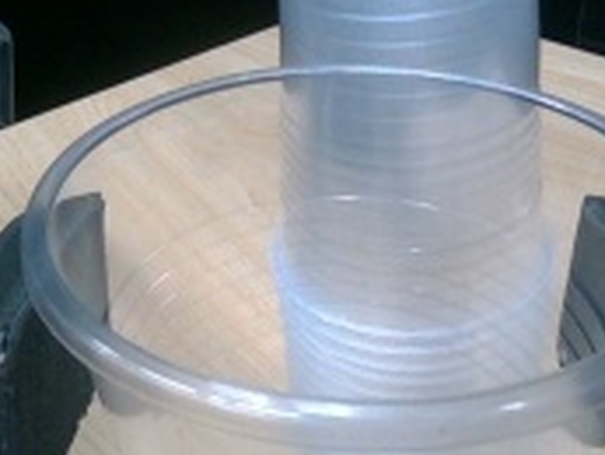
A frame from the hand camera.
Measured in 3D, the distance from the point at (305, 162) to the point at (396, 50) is 2.7 cm.
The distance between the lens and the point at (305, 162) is 14.7 cm.
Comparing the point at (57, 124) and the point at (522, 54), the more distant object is the point at (57, 124).
